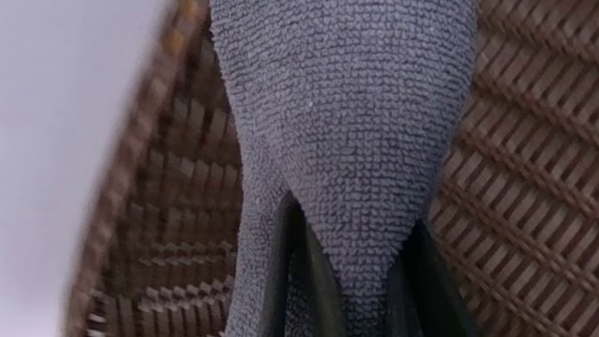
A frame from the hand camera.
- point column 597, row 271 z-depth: 19 centimeters
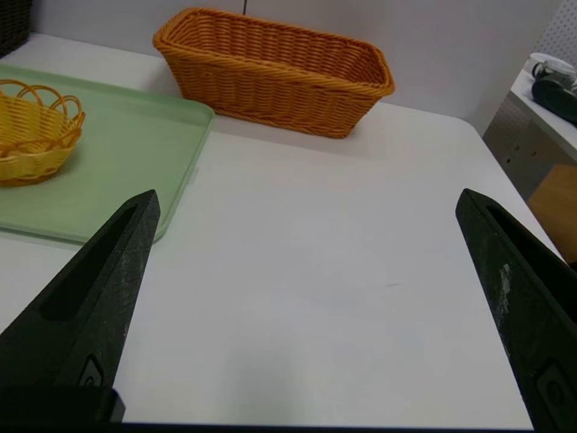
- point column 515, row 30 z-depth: 58 centimeters
